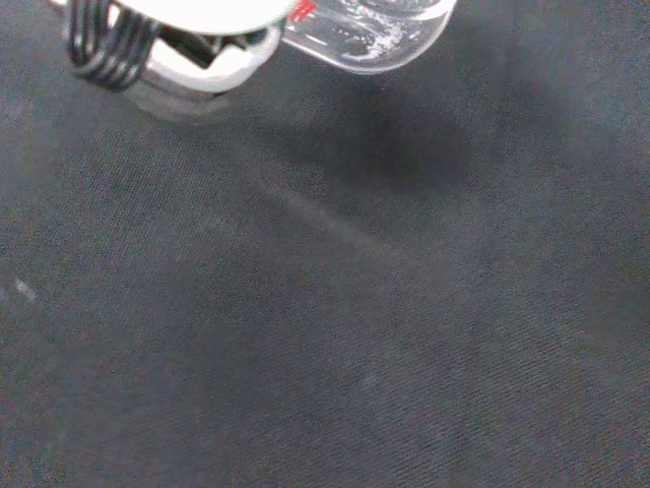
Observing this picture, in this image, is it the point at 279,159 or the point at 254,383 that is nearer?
the point at 254,383

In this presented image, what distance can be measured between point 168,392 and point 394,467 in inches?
2.00

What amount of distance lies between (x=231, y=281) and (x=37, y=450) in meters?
0.05

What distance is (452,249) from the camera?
0.16 metres

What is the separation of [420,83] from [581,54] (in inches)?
2.10

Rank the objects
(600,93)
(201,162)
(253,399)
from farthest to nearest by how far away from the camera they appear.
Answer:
(600,93)
(201,162)
(253,399)

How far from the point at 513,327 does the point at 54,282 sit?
0.11m

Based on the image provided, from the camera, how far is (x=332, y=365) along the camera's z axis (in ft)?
0.46

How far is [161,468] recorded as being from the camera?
0.418ft

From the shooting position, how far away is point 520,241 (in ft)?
0.52

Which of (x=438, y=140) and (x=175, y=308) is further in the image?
(x=438, y=140)

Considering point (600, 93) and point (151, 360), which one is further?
point (600, 93)

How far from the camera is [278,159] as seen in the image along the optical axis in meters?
0.16

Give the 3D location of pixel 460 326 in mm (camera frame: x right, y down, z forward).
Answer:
(32, 20, 148)

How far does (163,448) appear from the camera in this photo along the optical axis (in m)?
0.13

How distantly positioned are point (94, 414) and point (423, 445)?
0.07 m

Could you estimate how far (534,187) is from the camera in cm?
16.7

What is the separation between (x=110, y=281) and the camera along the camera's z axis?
0.469 feet

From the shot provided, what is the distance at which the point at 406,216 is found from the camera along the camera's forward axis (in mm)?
159

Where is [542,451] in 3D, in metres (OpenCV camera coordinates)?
(0.047, 0.046, 0.138)

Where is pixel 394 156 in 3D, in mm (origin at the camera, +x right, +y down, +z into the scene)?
(18, -24, 166)

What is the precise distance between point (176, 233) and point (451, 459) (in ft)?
0.27

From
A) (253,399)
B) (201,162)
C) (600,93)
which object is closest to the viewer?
(253,399)
